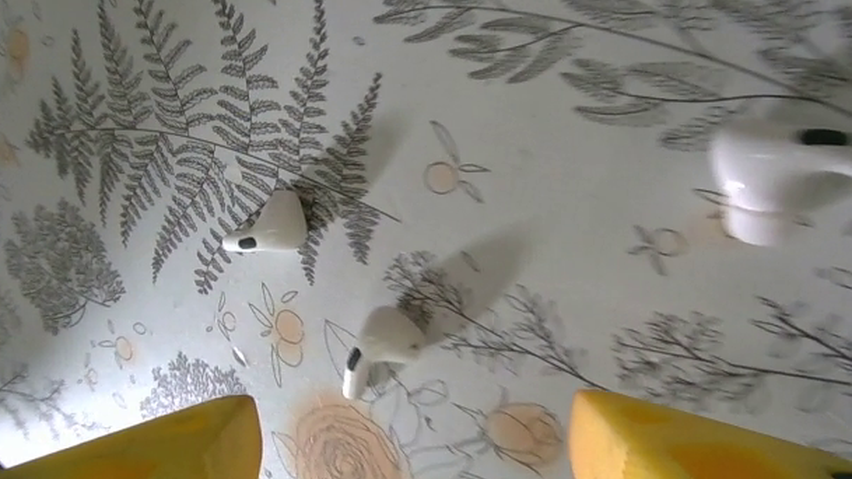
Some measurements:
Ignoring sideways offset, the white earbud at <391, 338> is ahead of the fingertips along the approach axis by 4 cm.
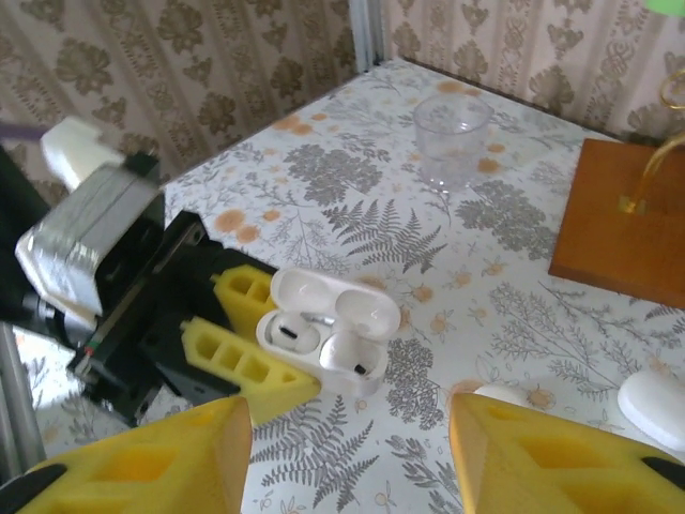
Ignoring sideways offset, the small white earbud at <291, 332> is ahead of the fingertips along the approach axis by 8 cm.
